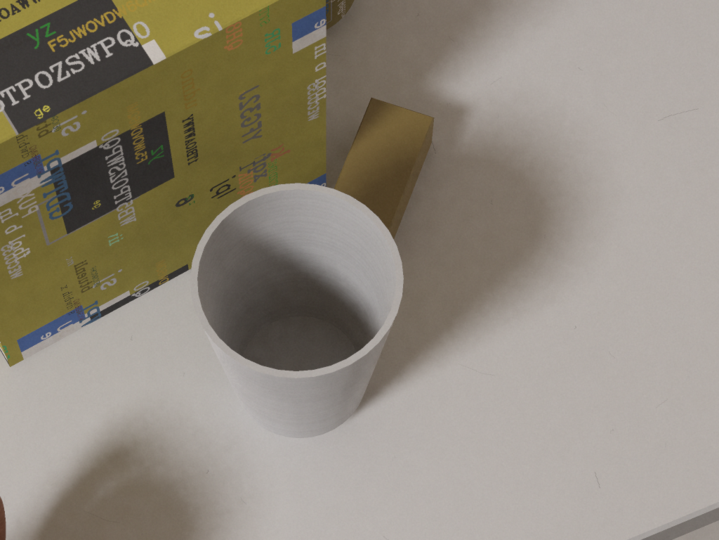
<question>At what distance from the camera does the cup seen at [297, 303] appear?</question>
<answer>0.943 meters</answer>
<question>Find the depth of the block seen at [386, 159].</question>
<answer>0.962 meters</answer>
<question>Compute the depth of point [706, 8] in camera coordinates.</question>
<answer>1.031 meters</answer>
<question>From the camera's point of view, is point [200, 217] or point [108, 55] farther away?</question>
<answer>point [200, 217]</answer>
